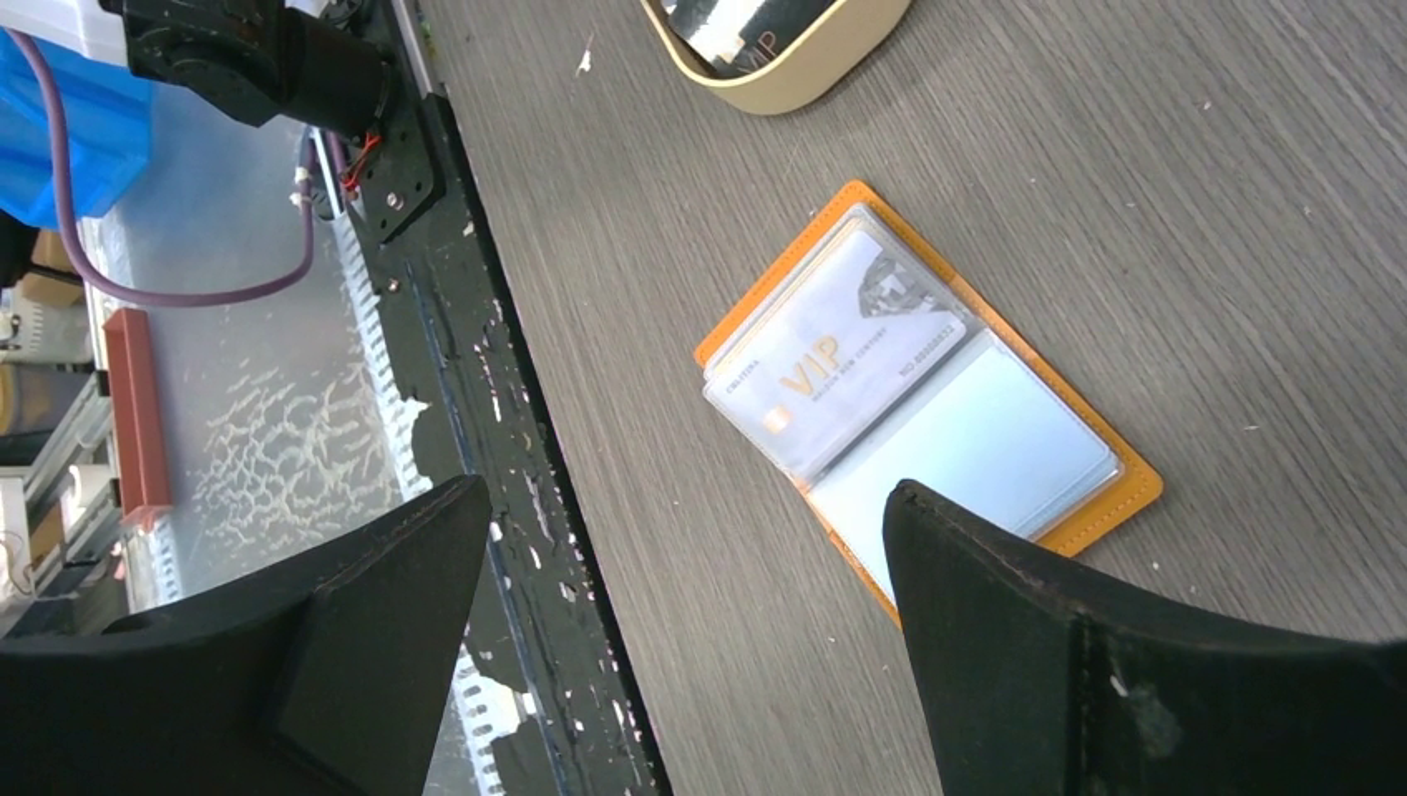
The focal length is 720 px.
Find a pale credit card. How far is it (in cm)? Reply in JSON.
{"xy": [861, 327], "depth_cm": 26.5}
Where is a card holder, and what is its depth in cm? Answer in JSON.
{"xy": [949, 413], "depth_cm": 25.6}
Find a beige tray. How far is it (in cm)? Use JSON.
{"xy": [788, 83], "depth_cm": 29.0}
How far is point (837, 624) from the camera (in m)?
0.290
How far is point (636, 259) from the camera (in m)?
0.355
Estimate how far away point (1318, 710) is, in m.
0.049
